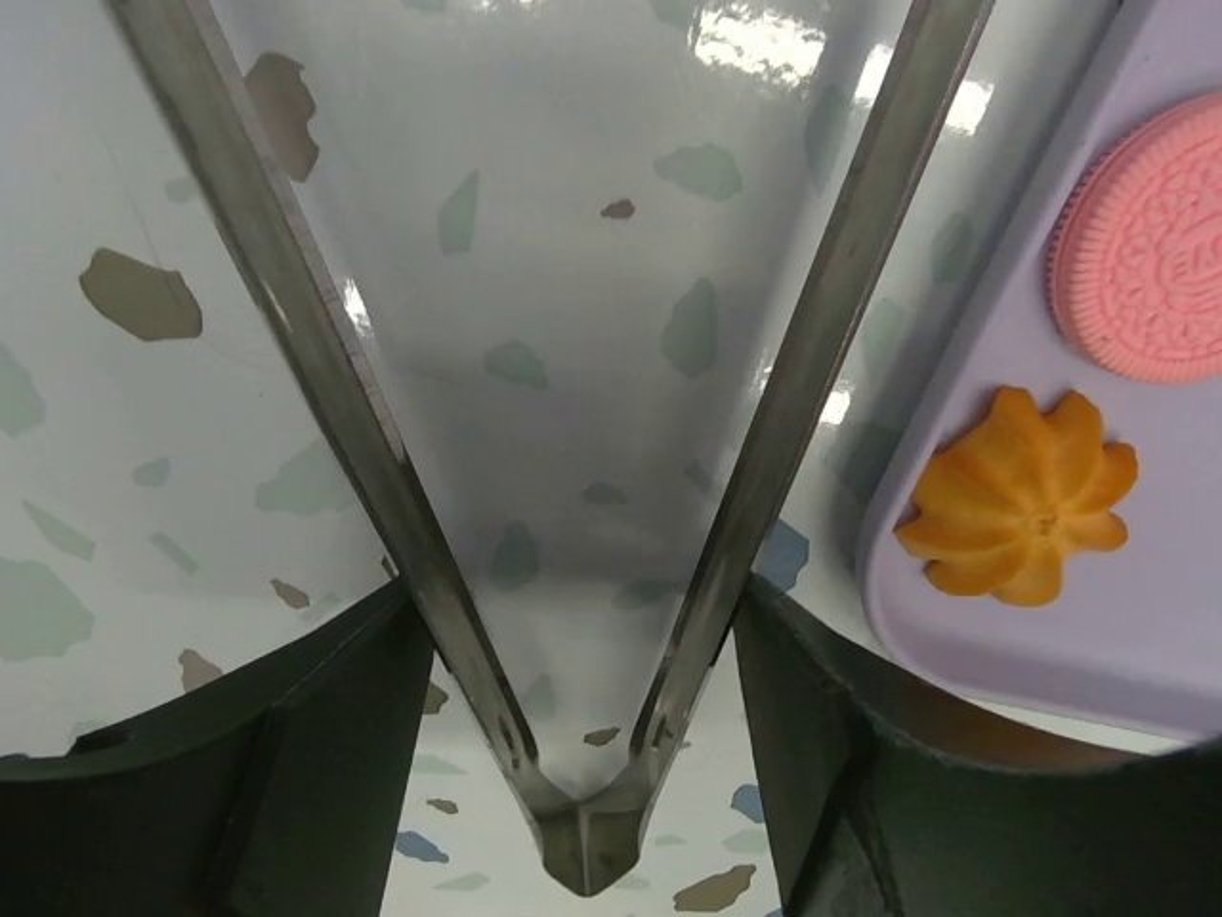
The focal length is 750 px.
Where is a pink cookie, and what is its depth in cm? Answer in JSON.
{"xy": [1146, 239], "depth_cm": 11.4}
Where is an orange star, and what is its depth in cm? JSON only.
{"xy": [1022, 497], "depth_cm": 13.1}
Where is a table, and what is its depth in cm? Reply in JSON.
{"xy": [573, 268], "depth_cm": 12.2}
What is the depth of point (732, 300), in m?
0.12
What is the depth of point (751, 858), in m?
0.20
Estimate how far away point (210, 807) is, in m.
0.07
